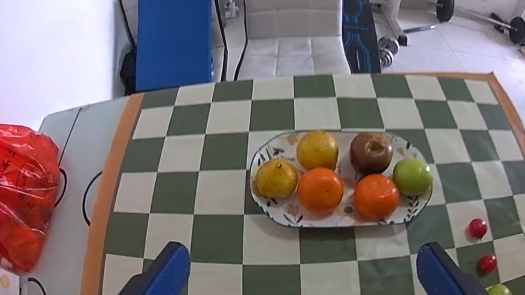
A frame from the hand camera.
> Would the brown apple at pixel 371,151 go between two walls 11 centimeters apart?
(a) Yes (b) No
(a) Yes
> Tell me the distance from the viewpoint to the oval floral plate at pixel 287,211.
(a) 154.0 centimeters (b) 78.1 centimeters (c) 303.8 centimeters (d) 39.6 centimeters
(d) 39.6 centimeters
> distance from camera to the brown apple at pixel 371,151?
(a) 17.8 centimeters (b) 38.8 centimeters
(b) 38.8 centimeters
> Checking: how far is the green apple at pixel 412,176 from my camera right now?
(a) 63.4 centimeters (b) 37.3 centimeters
(b) 37.3 centimeters
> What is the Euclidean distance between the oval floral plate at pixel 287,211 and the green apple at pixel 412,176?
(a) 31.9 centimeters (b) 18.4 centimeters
(b) 18.4 centimeters
